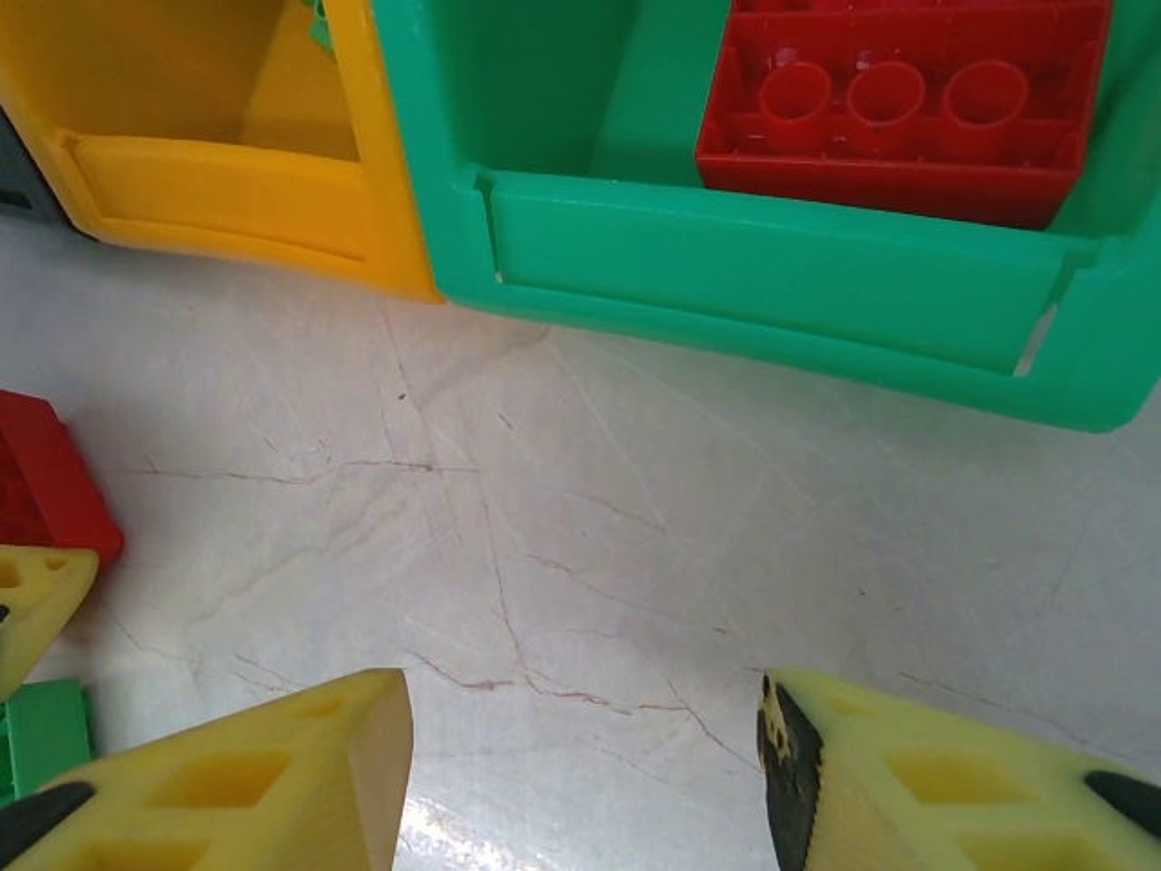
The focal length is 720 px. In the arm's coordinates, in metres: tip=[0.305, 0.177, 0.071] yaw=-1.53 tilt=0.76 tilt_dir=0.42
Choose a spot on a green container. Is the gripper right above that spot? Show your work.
Green container: at (550, 117)
Where the gripper would land: (679, 670)
Gap right in the picture: about -0.015 m
Gap up in the picture: about 0.113 m
Picture right, in the arm's axes = (cos(yaw), sin(yaw)) = (cos(-1.53), sin(-1.53)) = (0.041, -0.999)
Picture up, in the arm's axes = (-sin(yaw), cos(yaw)) = (0.999, 0.041)
Move = gap right * picture right + gap up * picture up = -0.015 * (0.041, -0.999) + 0.113 * (0.999, 0.041) = (0.112, 0.020) m
New position = tip + move = (0.305, 0.177) + (0.112, 0.020) = (0.417, 0.197) m
Distance to move = sqrt(0.112^2 + 0.020^2) = 0.114 m
Lined up (within 0.02 m)? 0.114 >= 0.02, so no
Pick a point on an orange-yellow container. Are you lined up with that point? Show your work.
Orange-yellow container: at (191, 126)
Where the gripper would land: (679, 670)
Gap right in the picture: about -0.131 m
Gap up in the picture: about 0.149 m
Picture right, in the arm's axes = (cos(yaw), sin(yaw)) = (cos(-1.53), sin(-1.53)) = (0.041, -0.999)
Picture up, in the arm's axes = (-sin(yaw), cos(yaw)) = (0.999, 0.041)
Move = gap right * picture right + gap up * picture up = -0.131 * (0.041, -0.999) + 0.149 * (0.999, 0.041) = (0.143, 0.137) m
New position = tip + move = (0.305, 0.177) + (0.143, 0.137) = (0.448, 0.314) m
Distance to move = sqrt(0.143^2 + 0.137^2) = 0.198 m
Lined up (within 0.02 m)? 0.198 >= 0.02, so no
